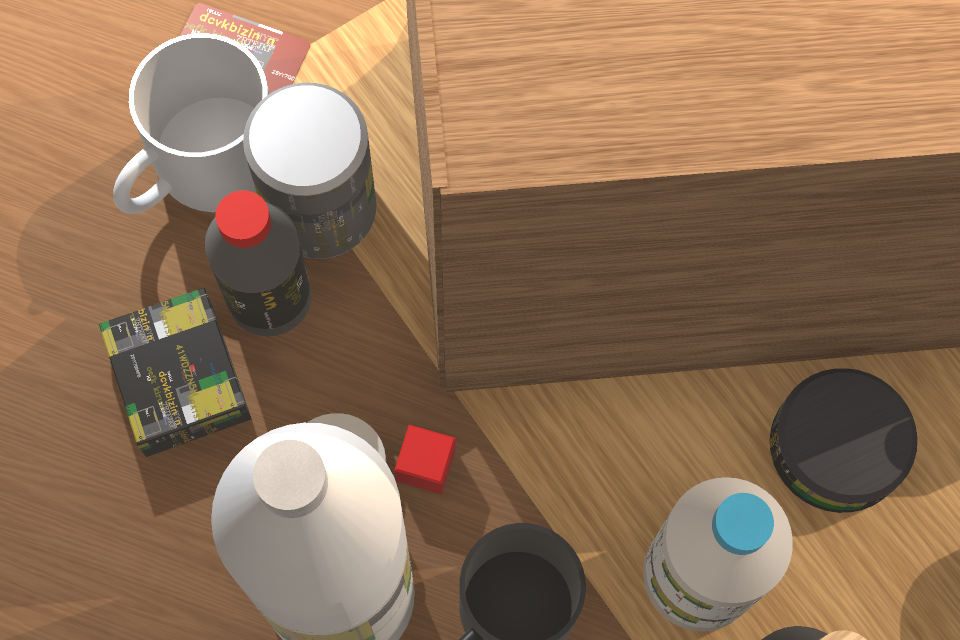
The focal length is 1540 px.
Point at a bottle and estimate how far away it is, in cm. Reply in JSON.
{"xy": [258, 264], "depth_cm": 89.1}
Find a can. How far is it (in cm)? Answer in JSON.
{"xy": [314, 165], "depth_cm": 90.6}
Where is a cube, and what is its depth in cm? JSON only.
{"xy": [425, 459], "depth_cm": 93.3}
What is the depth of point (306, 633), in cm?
77.8
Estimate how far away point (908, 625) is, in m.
0.932
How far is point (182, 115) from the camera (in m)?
1.033
